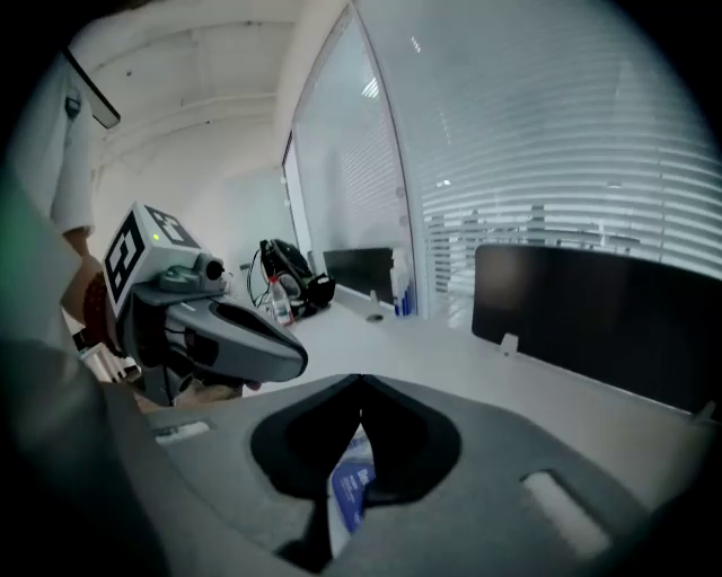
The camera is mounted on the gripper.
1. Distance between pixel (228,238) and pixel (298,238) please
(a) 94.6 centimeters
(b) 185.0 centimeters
a
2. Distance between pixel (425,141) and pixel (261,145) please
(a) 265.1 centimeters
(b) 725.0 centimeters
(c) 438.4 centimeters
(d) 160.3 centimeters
a
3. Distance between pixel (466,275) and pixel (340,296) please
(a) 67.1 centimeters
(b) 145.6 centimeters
a
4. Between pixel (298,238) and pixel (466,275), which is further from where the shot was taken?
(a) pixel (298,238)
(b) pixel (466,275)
a
